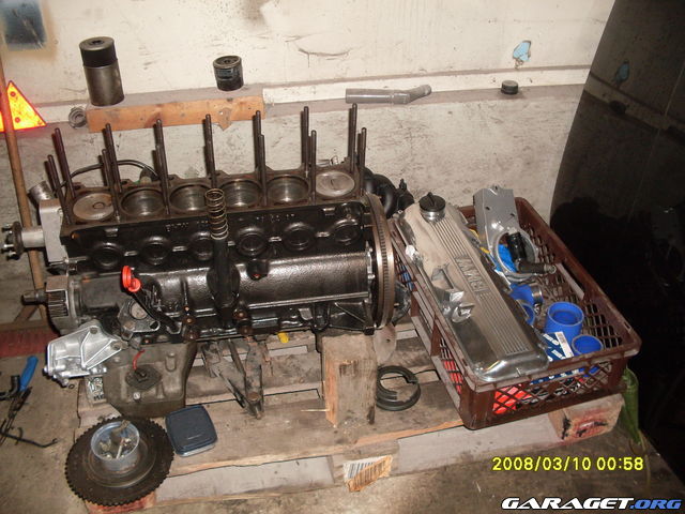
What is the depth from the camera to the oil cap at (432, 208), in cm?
187.0
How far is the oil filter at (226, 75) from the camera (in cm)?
200.9
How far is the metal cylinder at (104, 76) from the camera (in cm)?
192.0
